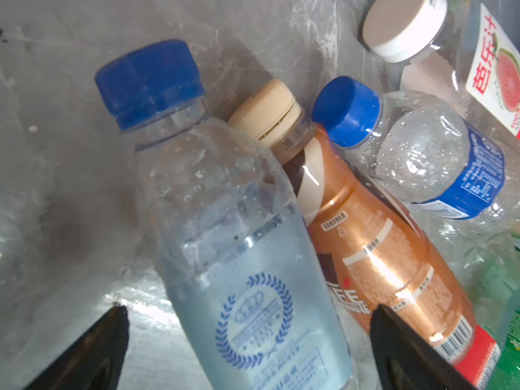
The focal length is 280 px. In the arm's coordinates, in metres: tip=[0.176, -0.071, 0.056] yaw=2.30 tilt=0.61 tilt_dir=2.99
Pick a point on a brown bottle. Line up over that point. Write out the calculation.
Brown bottle: at (370, 238)
Going straight down, the gripper lands at: (248, 324)
Offset right in the picture ≈ 0.062 m
Offset up in the picture ≈ 0.017 m
Picture right, in the arm's axes = (cos(yaw), sin(yaw)) = (cos(2.30), sin(2.30)) = (-0.666, 0.746)
Picture up, in the arm's axes = (-sin(yaw), cos(yaw)) = (-0.746, -0.666)
Move = offset right × picture right + offset up × picture up = 0.062 × (-0.666, 0.746) + 0.017 × (-0.746, -0.666) = (-0.054, 0.035) m
Target = tip + move = (0.176, -0.071) + (-0.054, 0.035) = (0.122, -0.036) m
Distance to move = √((-0.054)² + 0.035²) = 0.064 m
Lined up before the move (within 0.02 m)? 0.064 ≥ 0.02, so no
